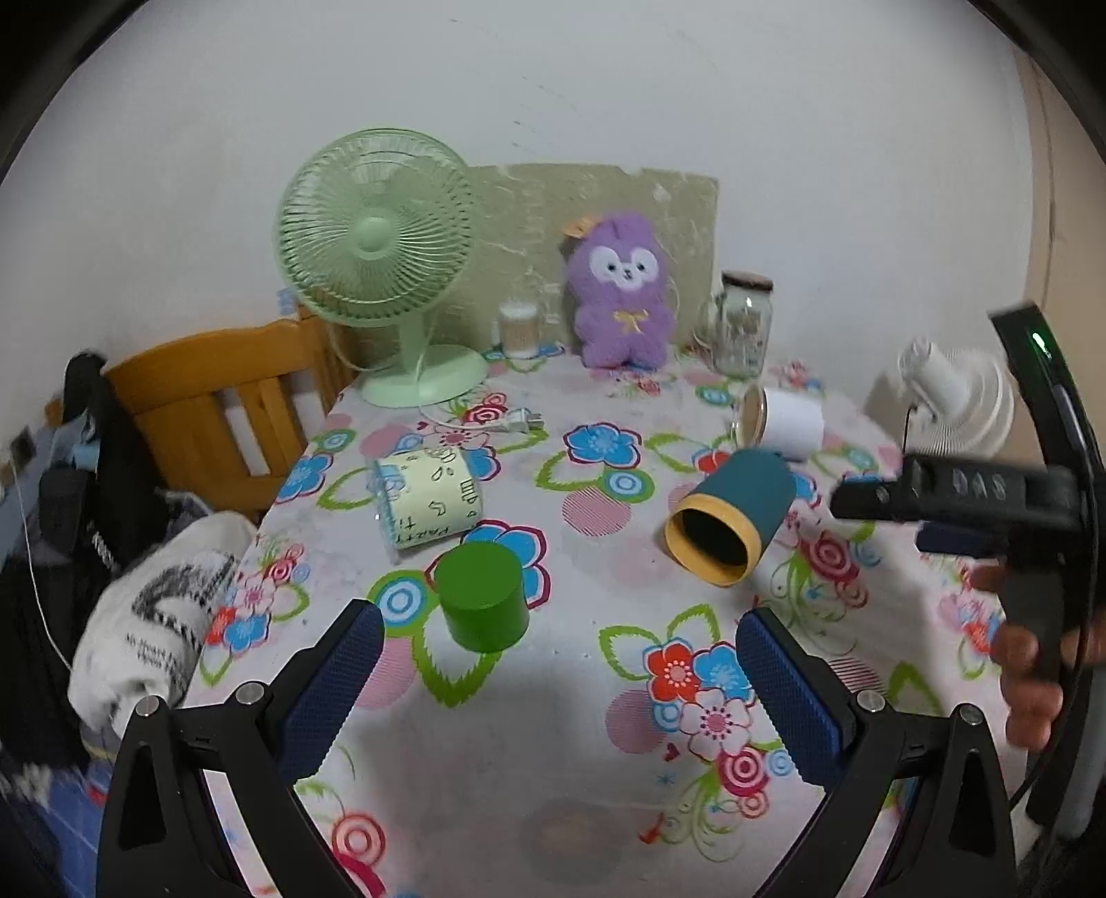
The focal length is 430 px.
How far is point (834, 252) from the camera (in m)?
0.559
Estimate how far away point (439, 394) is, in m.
0.492
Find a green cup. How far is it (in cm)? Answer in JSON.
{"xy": [481, 605], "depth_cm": 21.1}
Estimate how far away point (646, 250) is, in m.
0.508
